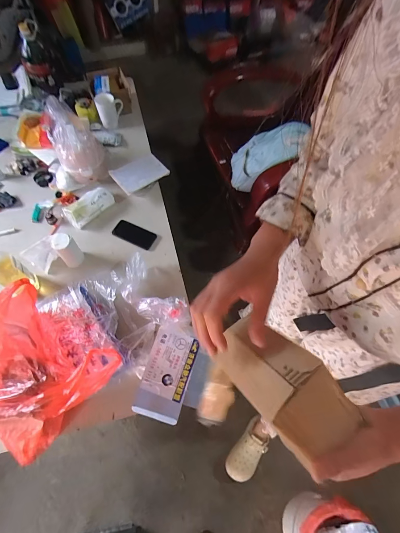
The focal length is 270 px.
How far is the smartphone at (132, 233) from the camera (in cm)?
99.6
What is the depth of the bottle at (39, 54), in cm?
105.0
